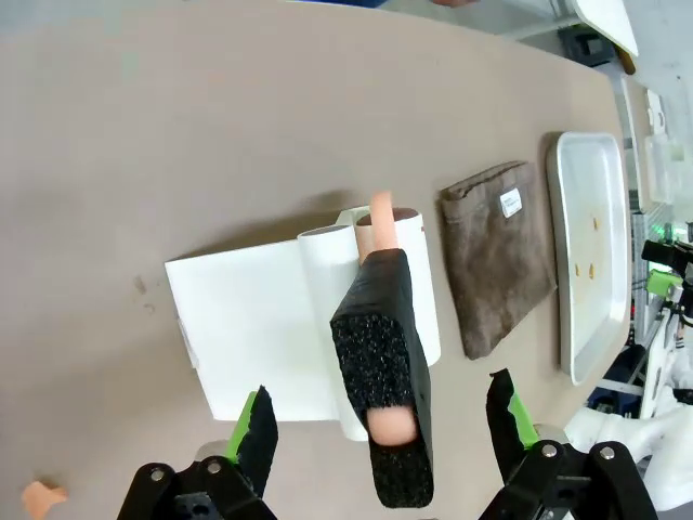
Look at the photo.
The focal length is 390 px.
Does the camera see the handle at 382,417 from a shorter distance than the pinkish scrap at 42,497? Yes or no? yes
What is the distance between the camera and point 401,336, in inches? around 4 inches
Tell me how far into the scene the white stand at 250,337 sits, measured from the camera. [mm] around 204 millimetres
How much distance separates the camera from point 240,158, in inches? around 9 inches
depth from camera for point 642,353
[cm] around 180 centimetres
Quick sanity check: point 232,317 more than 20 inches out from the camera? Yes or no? no
